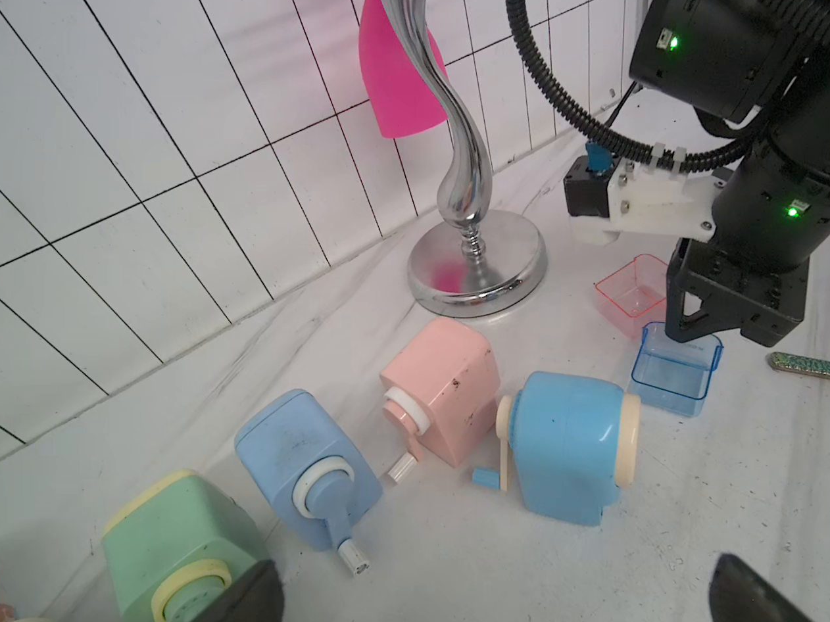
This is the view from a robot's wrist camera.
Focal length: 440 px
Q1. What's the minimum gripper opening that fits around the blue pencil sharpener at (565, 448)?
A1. Approximately 3.0 inches

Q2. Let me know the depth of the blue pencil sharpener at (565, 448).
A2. Approximately 9.0 inches

